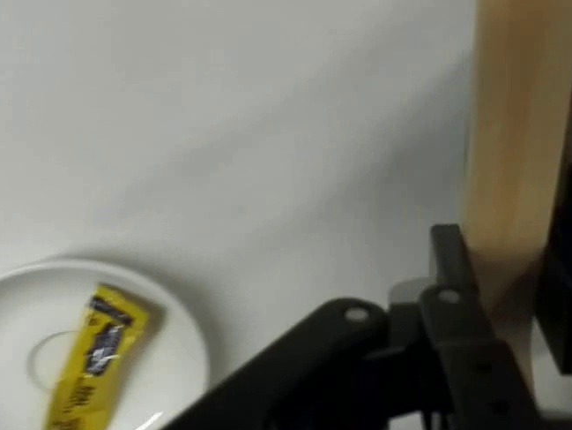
depth reading for the spoon handle at <533, 43>:
11 cm
depth reading for the yellow packet at <89, 387>:
32 cm
depth reading for the spot at pixel <103, 96>:
28 cm
depth reading for the spot at pixel <412, 324>:
12 cm
depth reading for the spot at pixel <305, 375>:
10 cm
